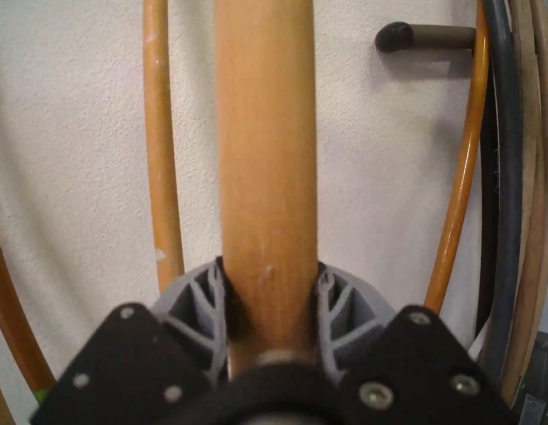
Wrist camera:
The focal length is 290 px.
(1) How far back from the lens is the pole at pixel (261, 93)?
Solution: About 8.8 centimetres.
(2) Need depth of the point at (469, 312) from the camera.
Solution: About 56.1 centimetres.
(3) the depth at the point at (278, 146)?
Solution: About 9.2 centimetres.
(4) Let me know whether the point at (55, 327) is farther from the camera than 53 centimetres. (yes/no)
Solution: No.
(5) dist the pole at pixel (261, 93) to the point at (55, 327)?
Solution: About 43.2 centimetres.
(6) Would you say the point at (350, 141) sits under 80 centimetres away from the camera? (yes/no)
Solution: Yes.
